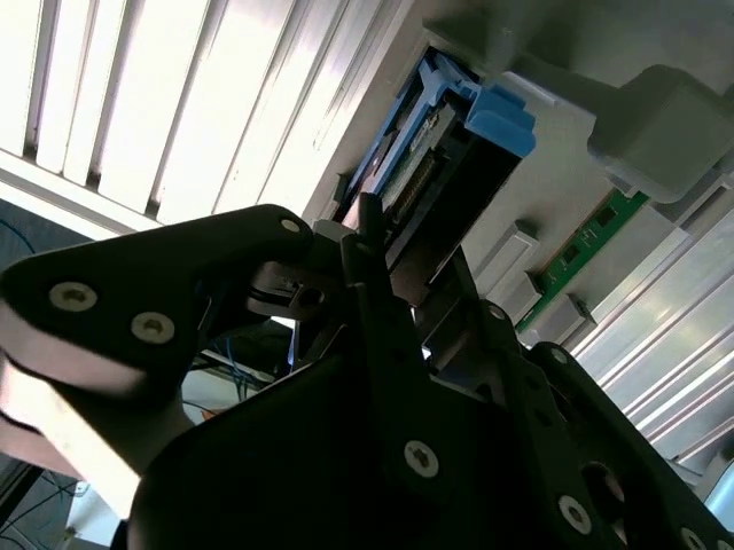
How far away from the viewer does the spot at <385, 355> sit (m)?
In this image, the depth of the spot at <385, 355> is roughly 0.082 m.

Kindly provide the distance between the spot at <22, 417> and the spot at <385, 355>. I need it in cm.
Measured in 3D, the distance from the spot at <22, 417> to the spot at <385, 355> is 6.0 cm.

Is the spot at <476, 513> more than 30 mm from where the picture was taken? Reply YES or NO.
YES

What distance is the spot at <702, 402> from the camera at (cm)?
Along the camera's viewing axis, the spot at <702, 402> is 36.0 cm out.

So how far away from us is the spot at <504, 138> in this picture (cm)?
In camera coordinates, the spot at <504, 138> has a depth of 10.8 cm.

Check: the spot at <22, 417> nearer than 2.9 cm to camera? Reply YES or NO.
NO

